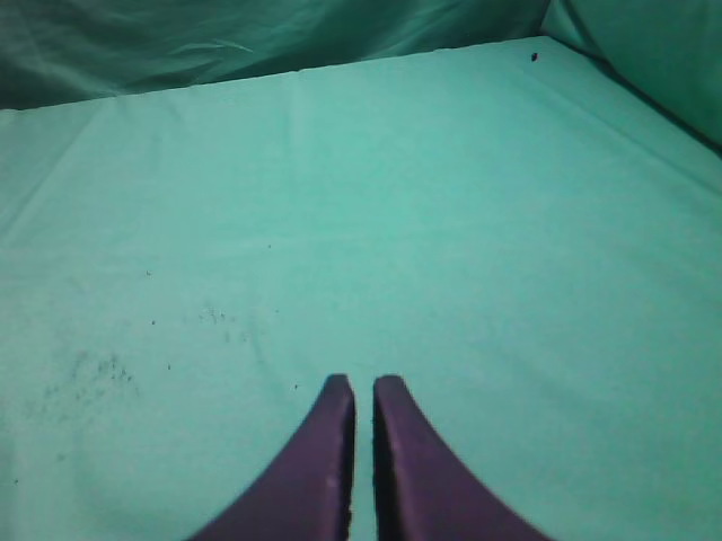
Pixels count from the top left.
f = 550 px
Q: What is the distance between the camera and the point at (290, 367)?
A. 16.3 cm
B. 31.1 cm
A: B.
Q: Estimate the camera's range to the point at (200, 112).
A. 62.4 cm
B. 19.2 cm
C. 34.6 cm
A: A.
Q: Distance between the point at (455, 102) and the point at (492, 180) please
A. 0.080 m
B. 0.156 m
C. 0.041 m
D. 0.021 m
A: B.
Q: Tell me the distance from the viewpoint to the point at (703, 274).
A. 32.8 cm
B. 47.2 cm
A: A.
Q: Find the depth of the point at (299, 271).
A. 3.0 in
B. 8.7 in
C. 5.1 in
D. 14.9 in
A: D.
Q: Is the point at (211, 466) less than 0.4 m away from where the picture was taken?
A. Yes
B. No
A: A.
